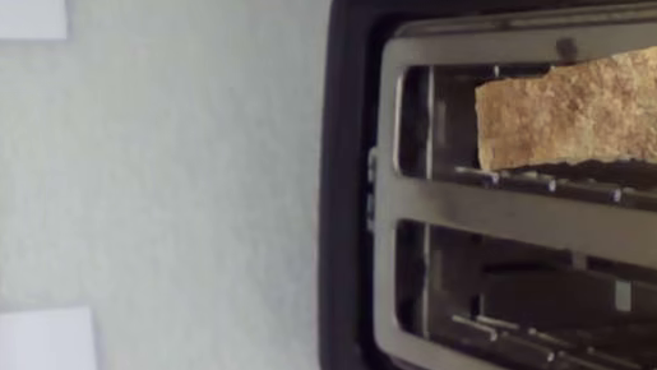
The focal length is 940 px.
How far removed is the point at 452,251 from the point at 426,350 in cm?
5.7

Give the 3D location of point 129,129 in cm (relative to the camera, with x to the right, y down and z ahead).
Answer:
(-12.6, -3.5, 59.7)

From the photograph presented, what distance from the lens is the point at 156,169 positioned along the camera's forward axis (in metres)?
0.598

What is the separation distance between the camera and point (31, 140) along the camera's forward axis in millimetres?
560

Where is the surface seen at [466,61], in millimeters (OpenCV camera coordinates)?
(66, -60, 466)

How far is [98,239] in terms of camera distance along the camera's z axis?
1.846 feet

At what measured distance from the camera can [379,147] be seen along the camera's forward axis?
20.68 inches

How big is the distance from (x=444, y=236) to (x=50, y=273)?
0.224 metres

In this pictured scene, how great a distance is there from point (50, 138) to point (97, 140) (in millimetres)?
30

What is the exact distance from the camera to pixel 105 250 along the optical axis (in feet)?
1.844

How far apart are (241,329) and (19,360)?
14.1 centimetres

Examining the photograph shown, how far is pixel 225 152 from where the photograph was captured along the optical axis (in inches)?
24.74

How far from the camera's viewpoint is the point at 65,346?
0.526 m

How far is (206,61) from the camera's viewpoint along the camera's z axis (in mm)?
642

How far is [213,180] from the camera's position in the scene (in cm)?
61.7

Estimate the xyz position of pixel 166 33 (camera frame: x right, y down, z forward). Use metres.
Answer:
(-0.109, -0.103, 0.633)
